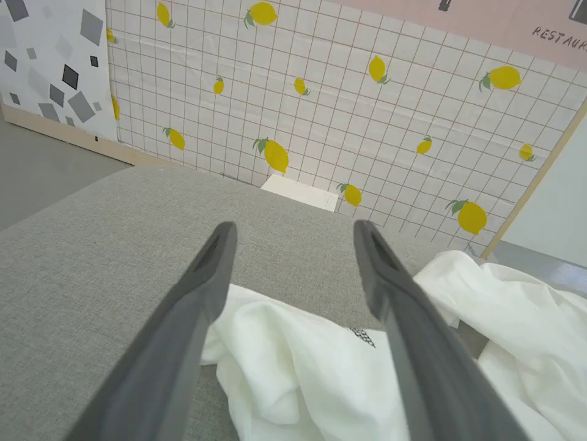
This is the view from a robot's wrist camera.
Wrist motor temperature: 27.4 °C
### From where this photo was taken, how far away is the lemon-patterned panel at x=351, y=92? Use a full sentence.
Along the camera's viewing axis, the lemon-patterned panel at x=351, y=92 is 77.2 cm out.

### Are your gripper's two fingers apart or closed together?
Your gripper's two fingers are apart.

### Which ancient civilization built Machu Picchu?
The Inca

### Compare pixel x=435, y=204 with pixel x=220, y=382: which one is closer to the camera? Use a full sentence.
Out of pixel x=435, y=204 and pixel x=220, y=382, closest to the camera is pixel x=220, y=382.

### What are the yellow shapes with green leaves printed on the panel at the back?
Lemons

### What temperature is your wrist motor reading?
Your wrist motor is reading 27.4 °C.

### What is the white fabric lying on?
The white fabric is lying on a grey surface.

